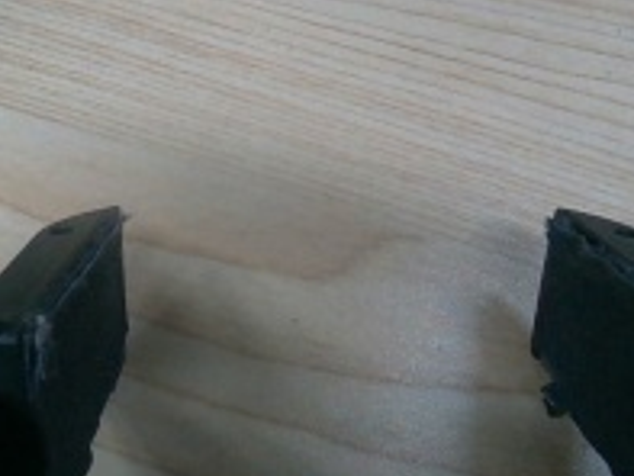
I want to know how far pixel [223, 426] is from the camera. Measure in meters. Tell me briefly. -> 0.101m.
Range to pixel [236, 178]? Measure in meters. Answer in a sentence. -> Pixel [236, 178] sits about 0.122m away.
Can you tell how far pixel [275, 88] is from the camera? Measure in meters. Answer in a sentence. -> It's roughly 0.132m from the lens.
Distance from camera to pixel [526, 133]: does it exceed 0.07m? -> yes
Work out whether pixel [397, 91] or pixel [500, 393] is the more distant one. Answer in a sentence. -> Pixel [397, 91], it's more distant.
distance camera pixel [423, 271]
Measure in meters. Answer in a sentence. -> It's about 0.115m away.
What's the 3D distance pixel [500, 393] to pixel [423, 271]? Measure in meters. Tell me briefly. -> Looks like 0.022m.
